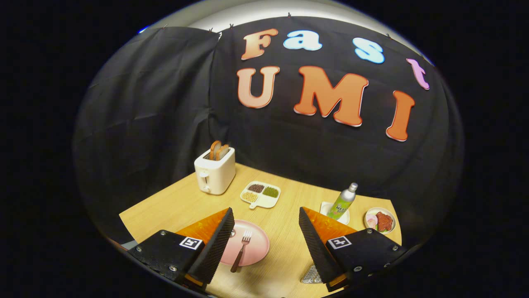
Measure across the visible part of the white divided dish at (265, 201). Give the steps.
Real size ≈ 16.6 cm
Opposite edges: (242, 191), (277, 201)
Apparent size = √((277 - 242)² + (201 - 191)²) = 36 px
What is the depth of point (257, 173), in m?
0.815
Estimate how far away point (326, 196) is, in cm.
63.1
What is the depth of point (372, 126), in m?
0.580
